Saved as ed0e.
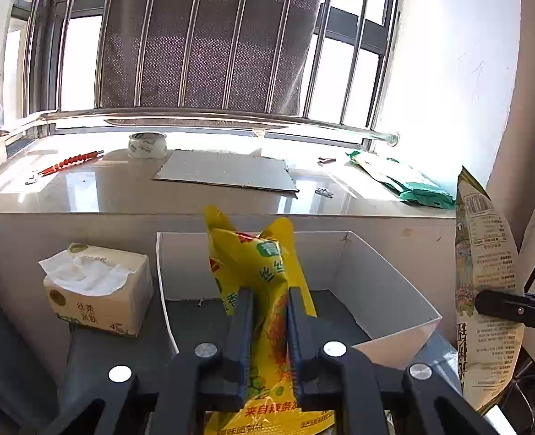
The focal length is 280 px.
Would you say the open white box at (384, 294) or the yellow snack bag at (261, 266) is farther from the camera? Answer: The open white box.
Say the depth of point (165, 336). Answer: About 332 mm.
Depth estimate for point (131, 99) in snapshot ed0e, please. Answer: About 678 mm.
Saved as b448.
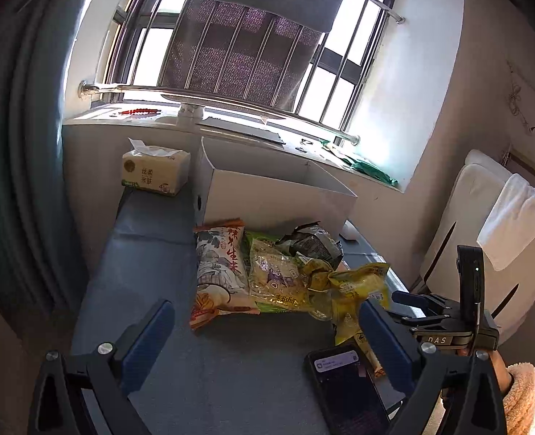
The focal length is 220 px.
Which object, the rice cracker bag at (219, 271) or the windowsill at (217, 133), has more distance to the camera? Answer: The windowsill.
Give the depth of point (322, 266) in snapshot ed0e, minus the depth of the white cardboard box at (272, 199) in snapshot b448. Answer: 97 mm.
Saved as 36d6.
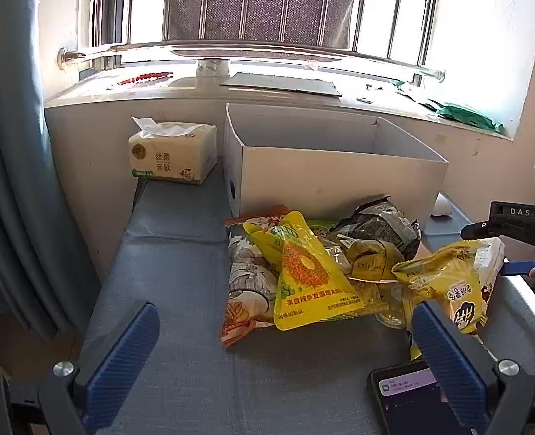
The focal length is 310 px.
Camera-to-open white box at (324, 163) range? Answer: About 353 mm.
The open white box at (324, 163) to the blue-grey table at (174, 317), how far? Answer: About 237 mm.
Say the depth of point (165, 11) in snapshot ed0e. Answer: About 576 mm.
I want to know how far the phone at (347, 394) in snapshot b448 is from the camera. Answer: About 173 mm.
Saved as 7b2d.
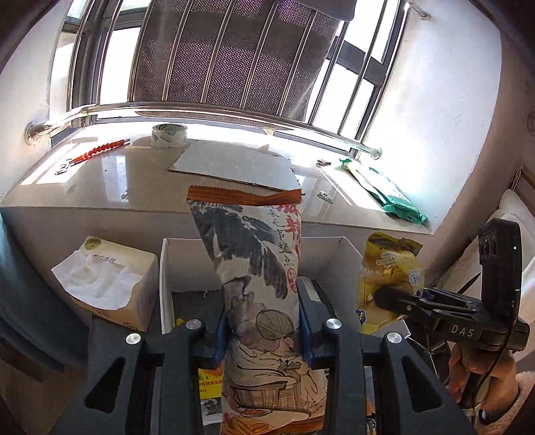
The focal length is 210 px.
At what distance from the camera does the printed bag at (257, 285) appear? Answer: About 84 mm.
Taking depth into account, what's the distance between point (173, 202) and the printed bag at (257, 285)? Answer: About 255 mm.
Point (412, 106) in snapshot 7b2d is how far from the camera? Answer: About 545 mm.
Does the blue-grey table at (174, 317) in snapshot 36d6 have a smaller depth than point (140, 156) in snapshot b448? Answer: Yes.
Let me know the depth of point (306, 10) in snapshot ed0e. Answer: About 660 mm.
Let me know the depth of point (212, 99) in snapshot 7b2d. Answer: About 542 mm.
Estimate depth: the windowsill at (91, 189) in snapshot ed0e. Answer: About 422 mm.
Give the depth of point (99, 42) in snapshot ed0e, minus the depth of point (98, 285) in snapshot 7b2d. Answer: 374 mm.
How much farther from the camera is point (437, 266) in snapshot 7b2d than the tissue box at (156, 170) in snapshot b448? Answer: 360 mm.
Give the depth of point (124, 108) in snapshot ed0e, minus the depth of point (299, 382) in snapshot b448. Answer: 487 mm.
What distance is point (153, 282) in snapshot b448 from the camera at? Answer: About 244 mm.
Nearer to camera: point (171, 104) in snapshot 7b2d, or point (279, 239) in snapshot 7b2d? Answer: Point (279, 239) in snapshot 7b2d.
